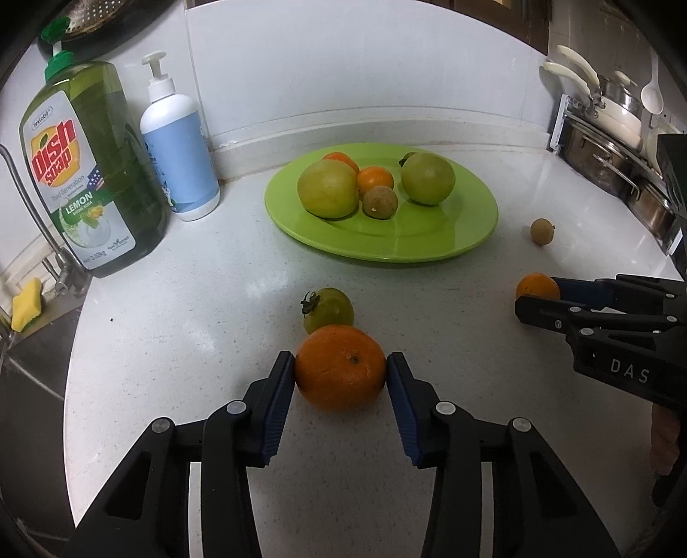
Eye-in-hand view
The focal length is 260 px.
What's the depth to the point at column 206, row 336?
15.5 centimeters
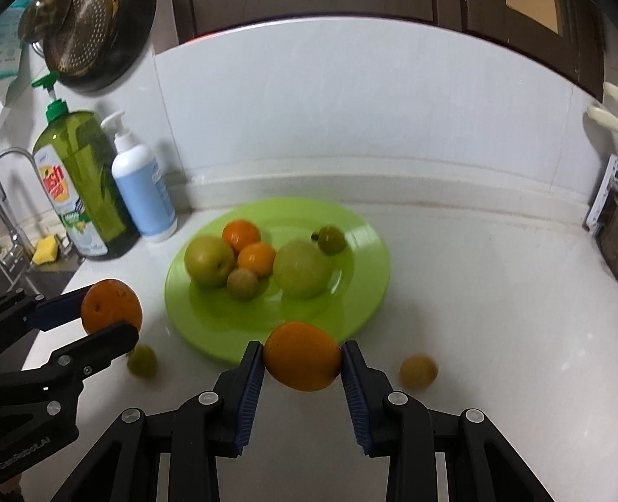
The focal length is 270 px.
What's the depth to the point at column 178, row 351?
20.3 centimeters
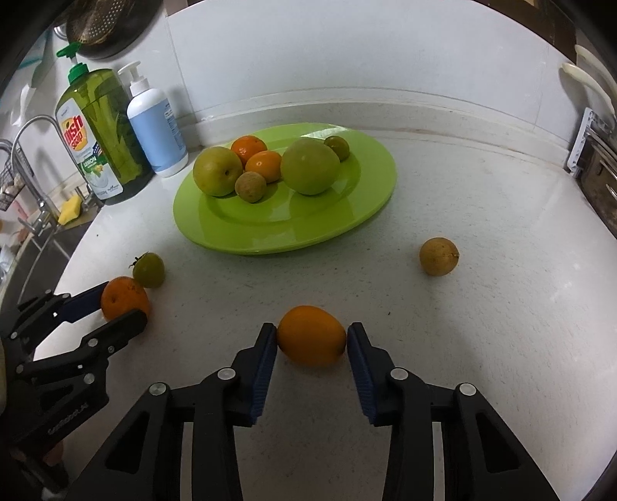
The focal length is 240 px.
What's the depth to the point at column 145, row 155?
26.9 centimeters
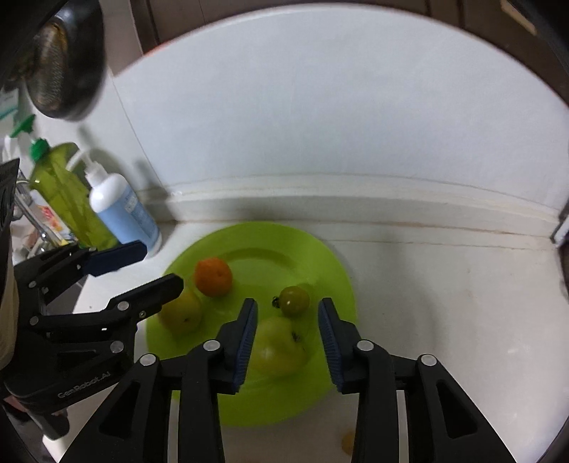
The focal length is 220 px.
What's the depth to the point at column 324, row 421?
14.1 centimeters
